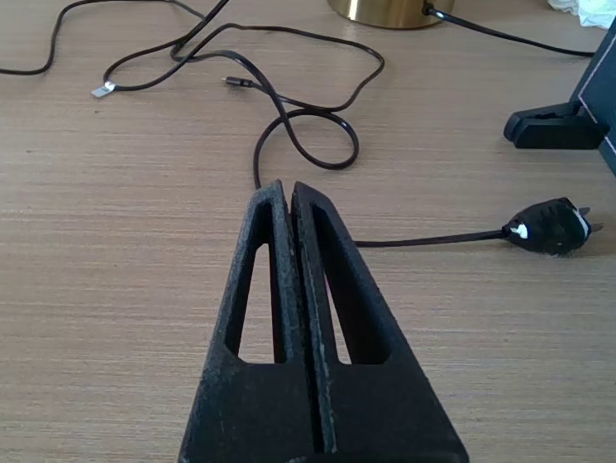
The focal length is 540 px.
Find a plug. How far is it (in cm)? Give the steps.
Location: (548, 229)
Edges: (511, 242), (584, 218)
Size in the image = √((584 − 511)² + (242 − 218)²) = 77 px
Actual size ≈ 4.4 cm
Distance from the camera = focal length × actual size ÷ size in the image = 540 × 4.4 ÷ 77 = 30.9 cm
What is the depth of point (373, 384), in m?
0.077
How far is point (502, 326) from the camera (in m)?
0.282
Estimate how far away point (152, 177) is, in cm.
35.4
